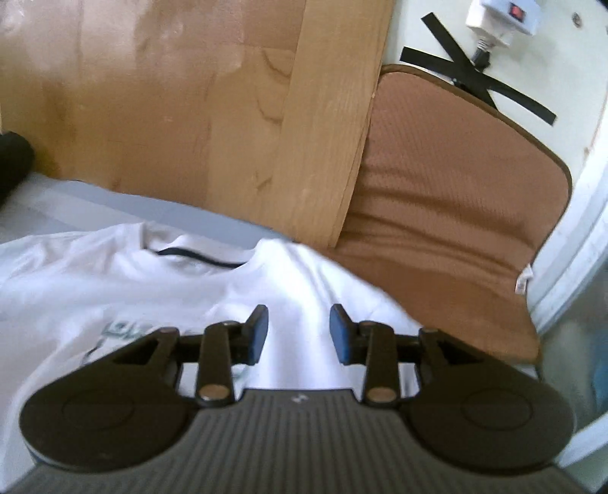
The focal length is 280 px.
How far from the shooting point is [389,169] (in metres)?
0.29

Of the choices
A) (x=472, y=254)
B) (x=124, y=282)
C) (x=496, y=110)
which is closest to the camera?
(x=124, y=282)

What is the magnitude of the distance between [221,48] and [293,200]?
19.0 cm

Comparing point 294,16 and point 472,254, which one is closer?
point 294,16

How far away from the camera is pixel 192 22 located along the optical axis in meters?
0.21

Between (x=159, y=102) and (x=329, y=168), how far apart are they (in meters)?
0.21

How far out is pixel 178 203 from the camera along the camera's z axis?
30.2 centimetres

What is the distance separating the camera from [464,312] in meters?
0.24

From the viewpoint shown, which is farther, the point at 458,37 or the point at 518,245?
the point at 518,245

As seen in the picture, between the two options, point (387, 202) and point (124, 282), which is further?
point (387, 202)

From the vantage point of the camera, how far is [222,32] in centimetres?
22.2

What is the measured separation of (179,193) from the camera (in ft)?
1.03

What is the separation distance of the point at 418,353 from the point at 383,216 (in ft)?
0.81

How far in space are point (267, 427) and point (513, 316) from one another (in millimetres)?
329

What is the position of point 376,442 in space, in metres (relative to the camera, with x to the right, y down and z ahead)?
(0.014, 0.037, 0.043)

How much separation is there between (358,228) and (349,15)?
23.7 centimetres

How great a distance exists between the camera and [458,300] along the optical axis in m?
0.25

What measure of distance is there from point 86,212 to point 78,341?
0.18 metres

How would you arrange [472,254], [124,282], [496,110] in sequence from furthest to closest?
1. [472,254]
2. [496,110]
3. [124,282]

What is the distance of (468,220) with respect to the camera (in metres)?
0.31

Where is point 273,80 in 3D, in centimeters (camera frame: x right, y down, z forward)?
(-3.0, -16.9, 24.9)

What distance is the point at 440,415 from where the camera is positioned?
0.154ft

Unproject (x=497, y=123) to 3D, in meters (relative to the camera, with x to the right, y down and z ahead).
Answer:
(0.227, -0.144, 0.247)
